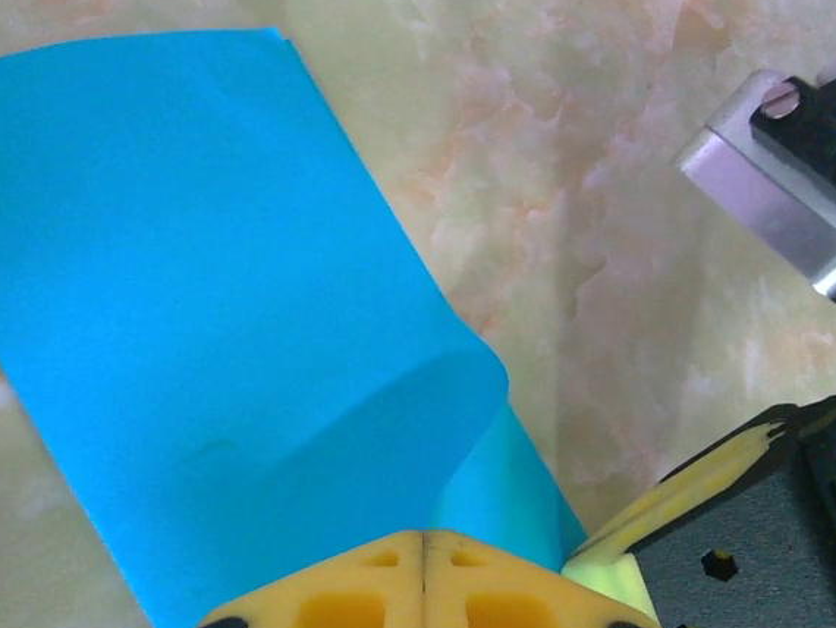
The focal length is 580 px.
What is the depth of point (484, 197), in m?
0.176
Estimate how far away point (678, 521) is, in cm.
11.4
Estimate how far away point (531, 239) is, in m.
0.179
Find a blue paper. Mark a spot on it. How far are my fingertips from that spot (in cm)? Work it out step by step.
Where the fingertips would meet: at (424, 524), depth ≈ 9.5 cm
Blue paper: at (253, 385), depth ≈ 13.1 cm
Forward = object depth - fingertip depth = 13.1 - 9.5 = 3.6 cm
Right of the fingertips ≈ -3.9 cm
Down from the fingertips ≈ -2.0 cm
Distance = √(forward² + right² + down²) = √(3.6² + (-3.9)² + (-2.0)²) = 5.7 cm
